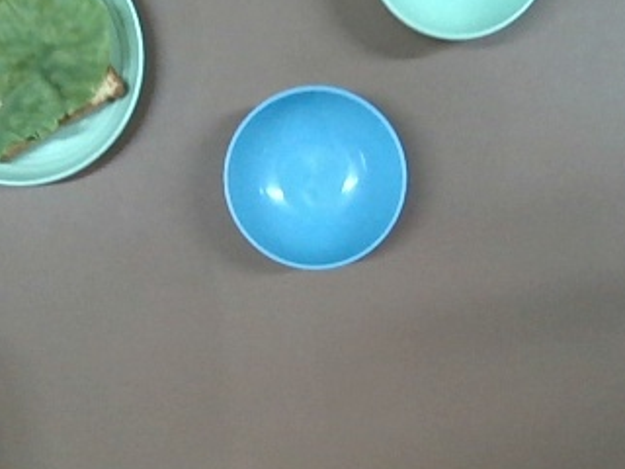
what depth is the blue bowl at (317, 178) at
[centimeters] -> 60.9
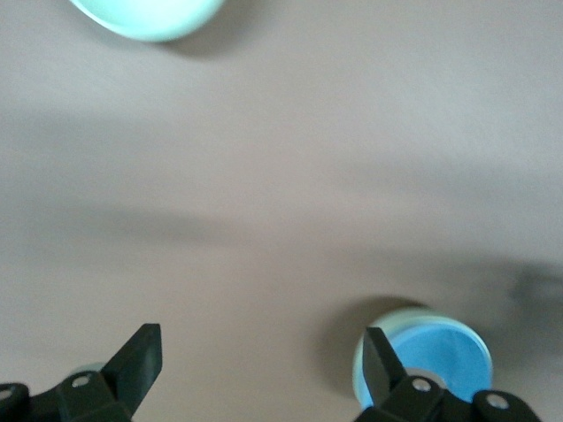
what depth is the blue bowl at (446, 352) at
[centimeters] -> 34.0
